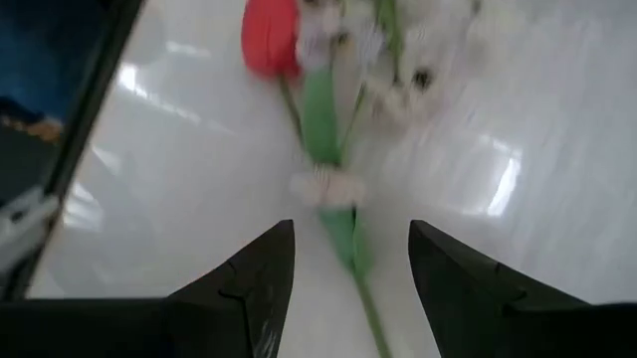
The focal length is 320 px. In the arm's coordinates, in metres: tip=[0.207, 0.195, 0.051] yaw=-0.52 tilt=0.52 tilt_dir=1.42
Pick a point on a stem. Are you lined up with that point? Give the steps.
Stem: at (361, 284)
Where the gripper would land: (363, 231)
Error right in the image ~ -0.003 m
Error up in the image ~ -0.026 m
Image right, in the arm's axes = (cos(yaw), sin(yaw)) = (cos(-0.52), sin(-0.52)) = (0.868, -0.497)
Image up, in the arm's axes = (-sin(yaw), cos(yaw)) = (0.497, 0.868)
Move = error right * image right + error up * image up = -0.003 * (0.868, -0.497) + (-0.026) * (0.497, 0.868) = (-0.016, -0.021) m
Goal = tip + move = (0.207, 0.195) + (-0.016, -0.021) = (0.191, 0.174) m
Length of the move = sqrt((-0.016)**2 + (-0.021)**2) = 0.026 m
Lined up (within 0.02 m)? 0.026 >= 0.02, so no
